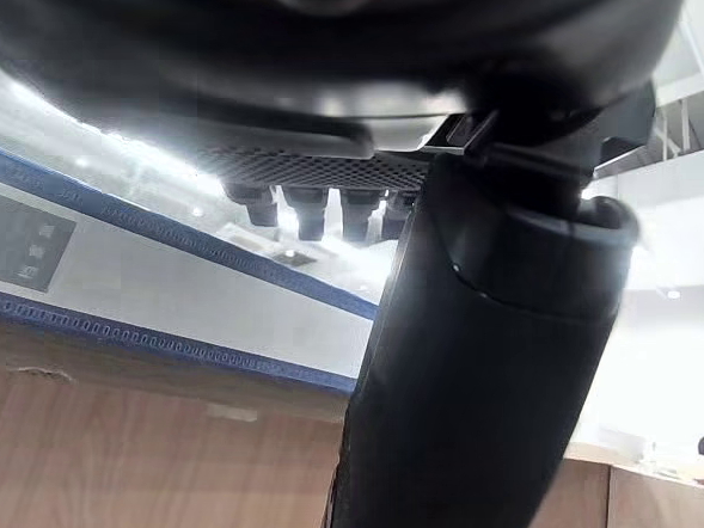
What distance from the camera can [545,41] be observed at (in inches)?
1.50

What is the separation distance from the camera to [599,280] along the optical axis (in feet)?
0.134

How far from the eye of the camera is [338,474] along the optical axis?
67 millimetres

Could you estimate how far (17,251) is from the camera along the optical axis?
0.279ft

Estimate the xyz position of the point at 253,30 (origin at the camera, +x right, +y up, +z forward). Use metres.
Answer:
(-0.010, 0.024, 0.039)

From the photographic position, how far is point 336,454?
186mm

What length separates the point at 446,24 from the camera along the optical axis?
37 mm

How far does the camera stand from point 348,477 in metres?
0.061

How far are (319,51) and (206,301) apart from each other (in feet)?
0.266

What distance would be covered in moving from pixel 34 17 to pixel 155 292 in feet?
0.232

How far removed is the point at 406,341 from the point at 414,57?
34 millimetres

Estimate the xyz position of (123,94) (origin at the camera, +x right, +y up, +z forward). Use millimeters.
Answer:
(-28, 21, 47)

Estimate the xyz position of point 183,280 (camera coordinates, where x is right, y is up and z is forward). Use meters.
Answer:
(-0.047, -0.005, 0.101)

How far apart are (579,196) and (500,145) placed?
1.2 centimetres

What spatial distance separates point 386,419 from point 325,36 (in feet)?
0.158

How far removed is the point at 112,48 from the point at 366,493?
69mm

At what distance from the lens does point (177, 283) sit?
100 millimetres

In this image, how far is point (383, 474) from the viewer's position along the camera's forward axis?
0.173ft
